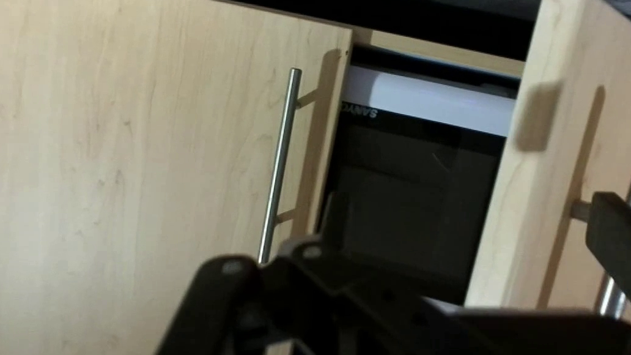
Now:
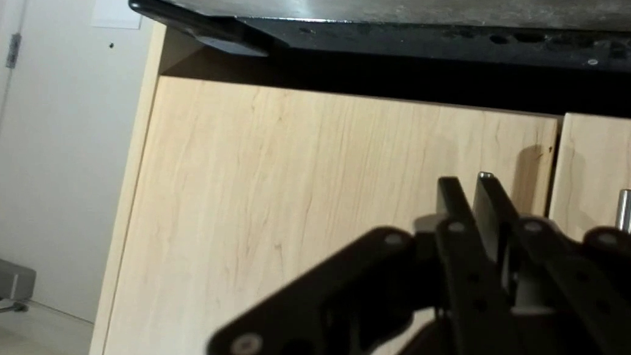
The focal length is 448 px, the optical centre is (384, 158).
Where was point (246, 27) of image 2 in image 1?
out of view
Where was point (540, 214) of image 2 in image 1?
[337, 101]
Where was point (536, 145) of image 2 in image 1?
[337, 49]
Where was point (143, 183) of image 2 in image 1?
out of view
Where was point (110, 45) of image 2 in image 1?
out of view
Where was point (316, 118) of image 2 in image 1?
[155, 12]
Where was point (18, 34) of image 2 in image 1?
out of view
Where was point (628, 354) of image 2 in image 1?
on the gripper
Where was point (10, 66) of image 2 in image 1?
out of view
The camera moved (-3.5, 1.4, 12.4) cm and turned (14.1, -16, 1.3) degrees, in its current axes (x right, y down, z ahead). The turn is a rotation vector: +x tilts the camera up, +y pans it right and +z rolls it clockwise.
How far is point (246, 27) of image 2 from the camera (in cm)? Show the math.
Match in image 1: out of view, so can't triangulate
Estimated depth ≈ 44.3 cm
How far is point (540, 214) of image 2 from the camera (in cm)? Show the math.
Match in image 1: (337, 101)
Lens distortion: small
With the camera's turn undone = (337, 101) rotated by (-14.1, 16, -1.3) degrees = (464, 212)
Shift in x = 464 - 540 = -76 px
Pixels from centre = 464 - 384 = 80 px
Depth = (focal length * move right - pixels from centre * move ahead) / shift = (448 * (-3.5) - 80 * 12.4) / (-76) = (-1568 - 992) / (-76) = -2560 / (-76) = 33.7 cm
